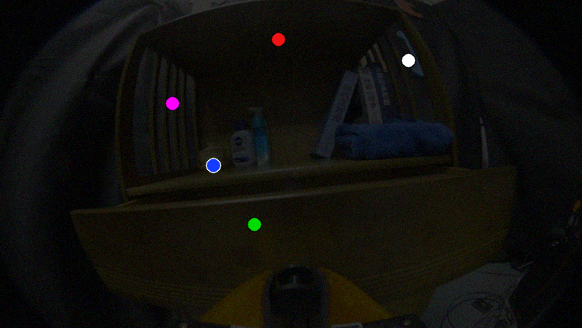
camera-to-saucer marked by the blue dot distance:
51.0 cm
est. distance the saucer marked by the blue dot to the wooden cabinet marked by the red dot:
42.3 cm
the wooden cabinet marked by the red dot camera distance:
45.8 cm
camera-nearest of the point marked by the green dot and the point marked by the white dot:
The point marked by the green dot
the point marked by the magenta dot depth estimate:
44.2 cm
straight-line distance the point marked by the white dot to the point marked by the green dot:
93.7 cm
